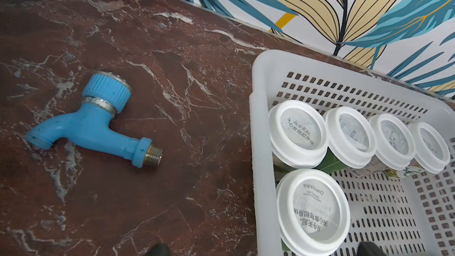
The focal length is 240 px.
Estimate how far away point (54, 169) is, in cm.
21.5
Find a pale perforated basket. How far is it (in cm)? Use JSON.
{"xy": [442, 221], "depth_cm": 35.1}
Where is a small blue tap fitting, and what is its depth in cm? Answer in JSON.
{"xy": [82, 126], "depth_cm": 22.0}
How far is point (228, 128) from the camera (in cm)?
31.5
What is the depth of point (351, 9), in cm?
46.7
